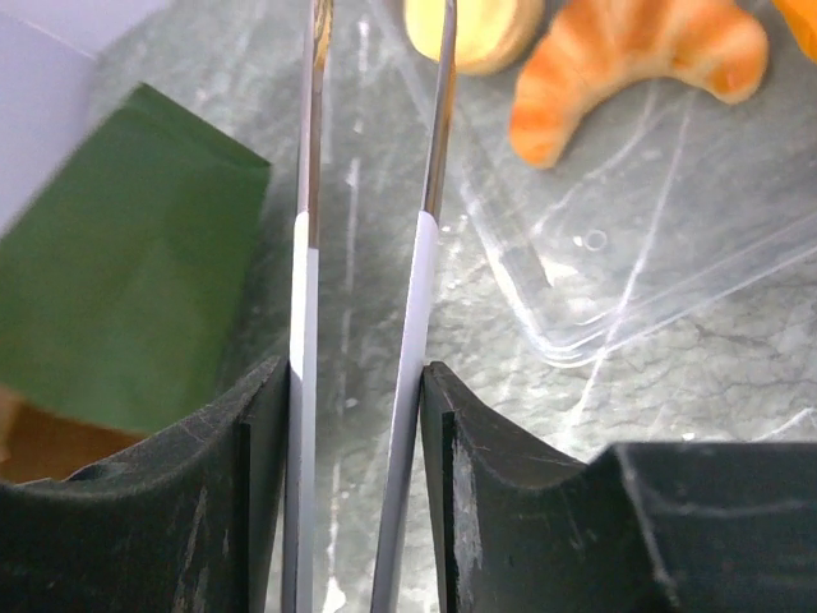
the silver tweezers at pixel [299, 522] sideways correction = 1.2 cm to the left
